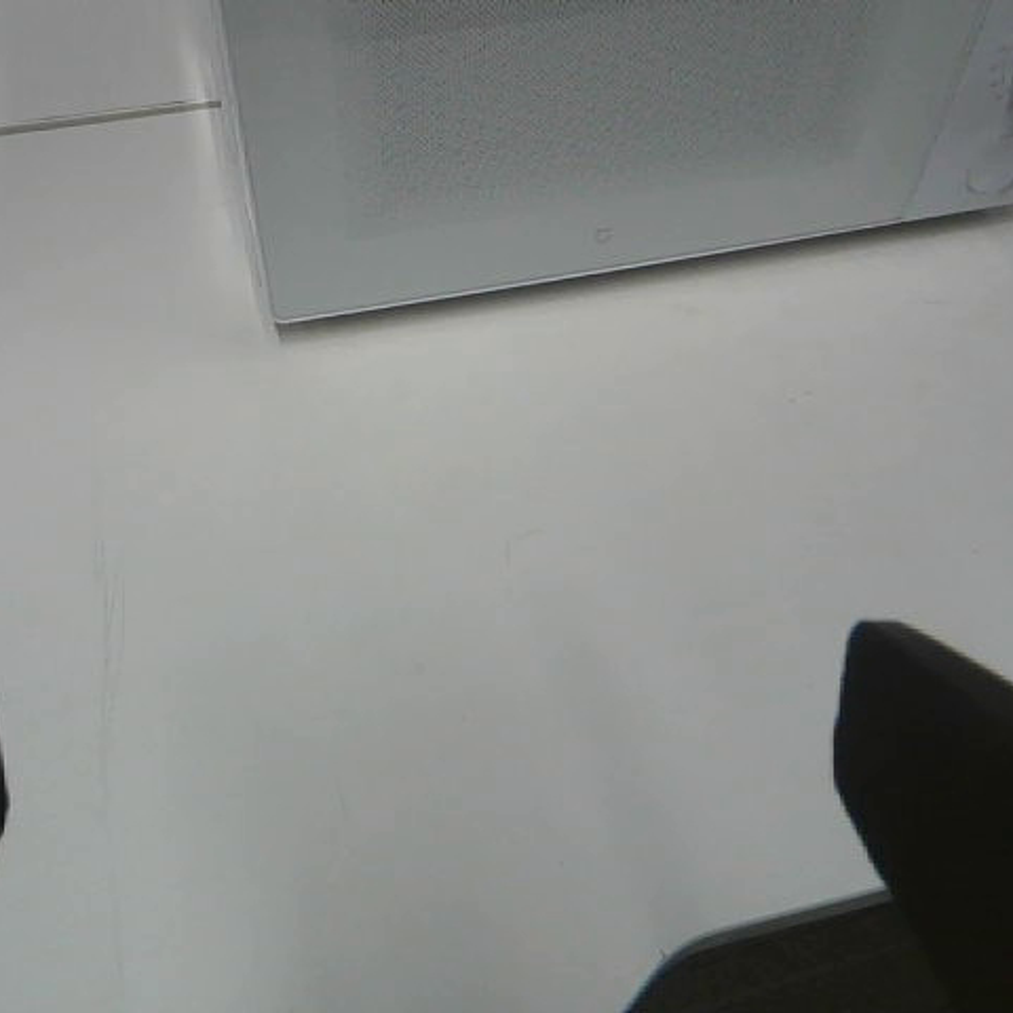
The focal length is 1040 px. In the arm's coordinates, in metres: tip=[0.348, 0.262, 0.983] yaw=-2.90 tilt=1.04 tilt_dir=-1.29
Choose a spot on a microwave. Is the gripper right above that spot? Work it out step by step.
Microwave: at (598, 150)
Going straight down, the gripper lands: below the picture
Gap right in the picture ≈ 0.075 m
Gap up in the picture ≈ 0.370 m
Picture right, in the arm's axes = (cos(yaw), sin(yaw)) = (cos(-2.90), sin(-2.90)) = (-0.971, -0.239)
Picture up, in the arm's axes = (-sin(yaw), cos(yaw)) = (0.239, -0.971)
Move = gap right × picture right + gap up × picture up = 0.075 × (-0.971, -0.239) + 0.370 × (0.239, -0.971) = (0.016, -0.377) m
Target = tip + move = (0.348, 0.262) + (0.016, -0.377) = (0.364, -0.115) m
Distance to move = √(0.016² + (-0.377)²) = 0.377 m
Lined up (within 0.02 m)? 0.377 ≥ 0.02, so no
